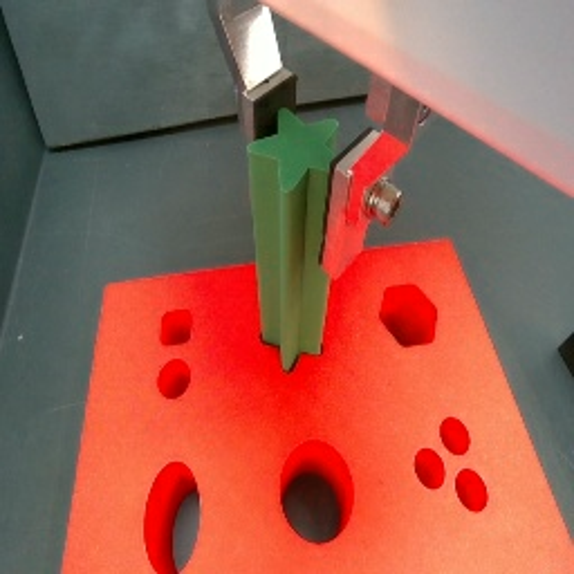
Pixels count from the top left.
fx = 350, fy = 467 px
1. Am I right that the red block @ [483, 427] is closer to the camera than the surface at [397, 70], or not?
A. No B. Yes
A
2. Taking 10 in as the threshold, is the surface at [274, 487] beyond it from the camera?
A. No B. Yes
A
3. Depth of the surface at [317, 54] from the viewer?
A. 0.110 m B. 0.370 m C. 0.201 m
B
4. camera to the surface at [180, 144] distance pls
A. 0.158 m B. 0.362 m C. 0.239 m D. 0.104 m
B
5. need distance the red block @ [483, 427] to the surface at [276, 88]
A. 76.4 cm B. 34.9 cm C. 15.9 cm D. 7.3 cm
C
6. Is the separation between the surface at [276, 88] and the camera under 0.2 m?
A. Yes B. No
A
